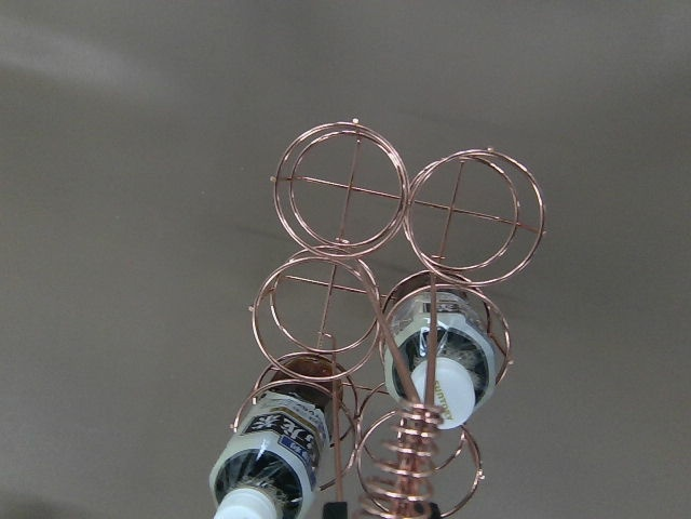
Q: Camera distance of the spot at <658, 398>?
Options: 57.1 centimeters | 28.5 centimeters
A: 57.1 centimeters
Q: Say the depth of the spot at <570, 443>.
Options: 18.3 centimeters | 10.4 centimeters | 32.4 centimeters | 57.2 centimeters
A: 57.2 centimeters
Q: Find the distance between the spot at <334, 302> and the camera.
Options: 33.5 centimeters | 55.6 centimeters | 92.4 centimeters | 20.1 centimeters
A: 55.6 centimeters
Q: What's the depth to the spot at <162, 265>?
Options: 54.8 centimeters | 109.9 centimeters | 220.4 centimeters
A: 54.8 centimeters
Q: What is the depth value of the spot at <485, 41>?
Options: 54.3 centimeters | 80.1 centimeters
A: 54.3 centimeters
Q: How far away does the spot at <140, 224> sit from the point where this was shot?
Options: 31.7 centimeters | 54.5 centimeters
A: 54.5 centimeters
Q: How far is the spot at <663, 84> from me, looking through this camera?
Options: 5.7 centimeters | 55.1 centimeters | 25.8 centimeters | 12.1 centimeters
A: 55.1 centimeters
